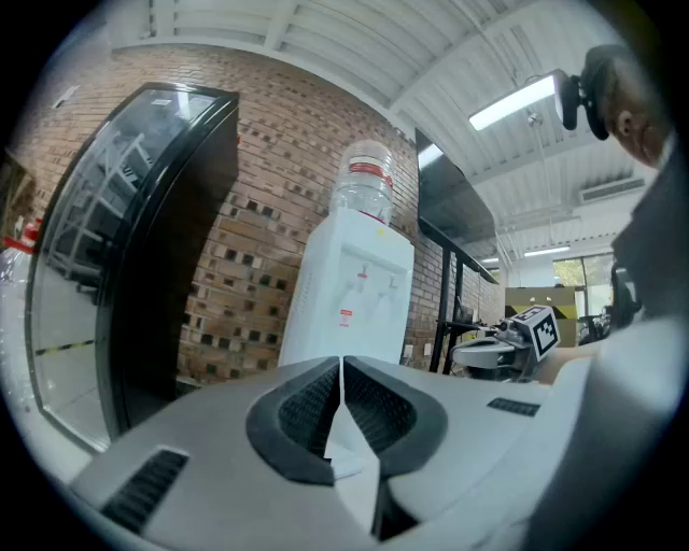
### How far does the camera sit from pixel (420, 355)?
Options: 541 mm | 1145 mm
1145 mm

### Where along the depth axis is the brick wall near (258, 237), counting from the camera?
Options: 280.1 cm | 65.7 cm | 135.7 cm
65.7 cm

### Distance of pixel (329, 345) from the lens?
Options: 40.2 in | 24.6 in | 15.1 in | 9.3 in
15.1 in

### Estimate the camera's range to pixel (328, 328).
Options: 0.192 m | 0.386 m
0.386 m

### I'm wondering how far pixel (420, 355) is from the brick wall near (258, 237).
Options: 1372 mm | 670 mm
1372 mm

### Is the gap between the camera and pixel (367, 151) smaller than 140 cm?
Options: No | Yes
Yes

